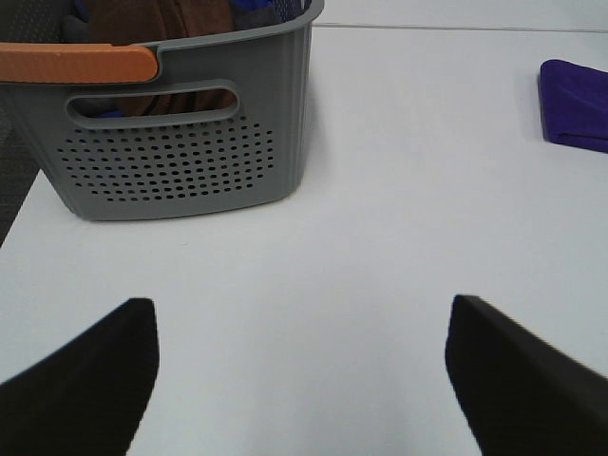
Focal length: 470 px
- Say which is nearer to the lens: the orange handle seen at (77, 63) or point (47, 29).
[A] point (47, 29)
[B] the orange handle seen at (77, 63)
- B
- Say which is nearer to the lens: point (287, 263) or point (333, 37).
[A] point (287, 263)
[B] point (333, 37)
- A
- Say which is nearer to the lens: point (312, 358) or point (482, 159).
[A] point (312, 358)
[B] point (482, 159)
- A
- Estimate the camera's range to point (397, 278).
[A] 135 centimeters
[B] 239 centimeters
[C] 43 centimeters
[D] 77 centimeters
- C
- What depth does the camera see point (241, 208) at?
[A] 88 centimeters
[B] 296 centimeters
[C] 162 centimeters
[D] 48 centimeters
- D
